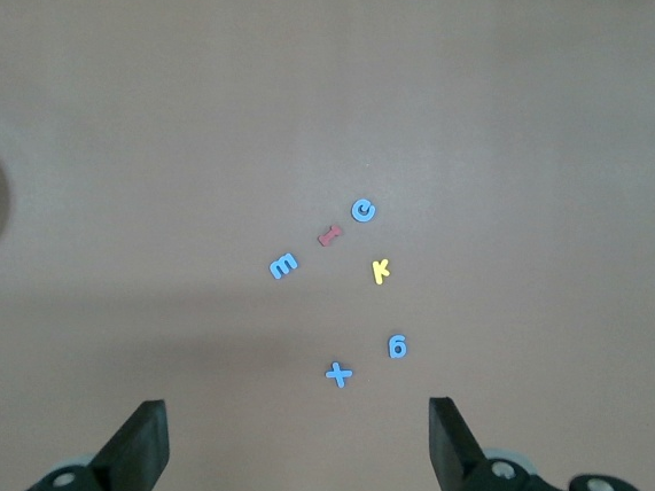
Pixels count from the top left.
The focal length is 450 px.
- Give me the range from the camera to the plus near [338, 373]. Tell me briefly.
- Around 64.1 centimetres.
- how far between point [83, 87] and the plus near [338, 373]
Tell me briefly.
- About 54.4 centimetres.
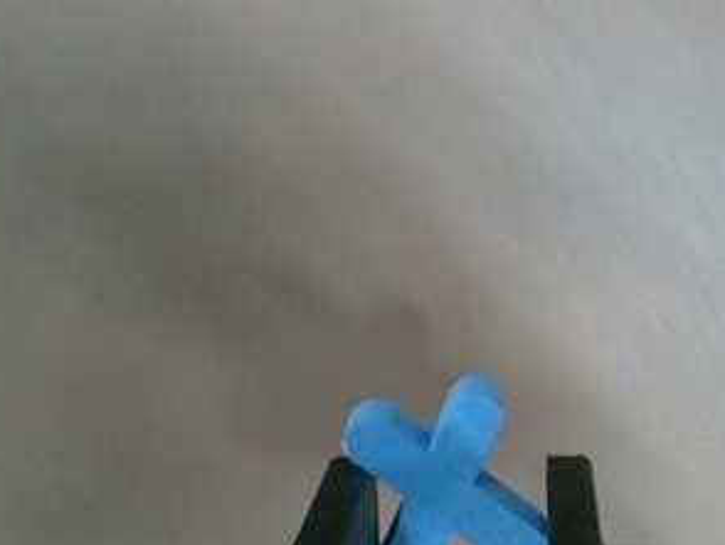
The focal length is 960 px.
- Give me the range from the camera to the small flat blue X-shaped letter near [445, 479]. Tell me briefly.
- Around 14.2 centimetres.
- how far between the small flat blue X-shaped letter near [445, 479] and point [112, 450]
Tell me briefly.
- About 8.5 centimetres.
